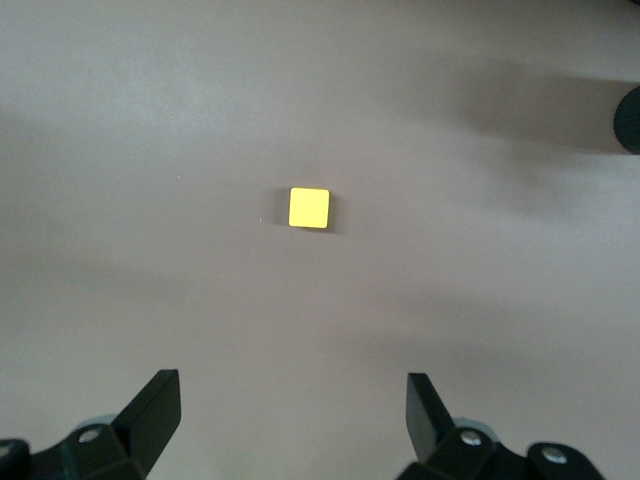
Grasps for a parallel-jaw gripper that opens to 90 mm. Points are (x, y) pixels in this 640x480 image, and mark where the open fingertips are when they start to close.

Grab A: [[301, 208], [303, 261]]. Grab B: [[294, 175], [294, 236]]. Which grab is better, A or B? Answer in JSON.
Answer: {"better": "B", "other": "finger_hits_object"}

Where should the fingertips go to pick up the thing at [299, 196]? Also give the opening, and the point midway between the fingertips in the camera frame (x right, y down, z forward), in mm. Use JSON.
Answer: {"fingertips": [[284, 205], [334, 207]], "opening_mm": 69, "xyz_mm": [-18, -48, 532]}

